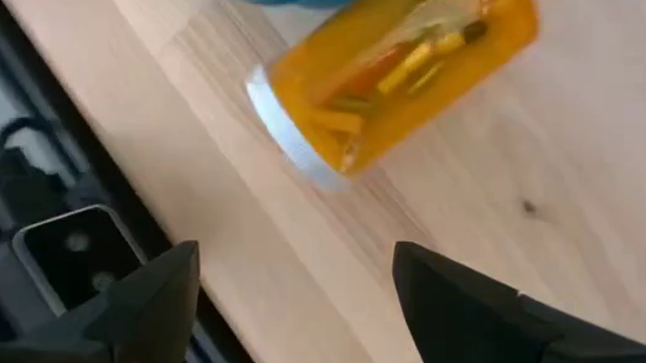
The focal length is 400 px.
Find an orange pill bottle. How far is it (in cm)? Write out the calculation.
Location: (403, 56)
Edges: (356, 1), (438, 111)
Size in pixels = √((438 − 356)² + (111 − 1)²) = 137 px
Actual size ≈ 3.8 cm
Distance from the camera = focal length × actual size ÷ size in pixels = 400 × 3.8 ÷ 137 = 11.1 cm
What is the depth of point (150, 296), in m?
0.071
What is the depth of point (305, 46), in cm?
10.9
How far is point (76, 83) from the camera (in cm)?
18.8
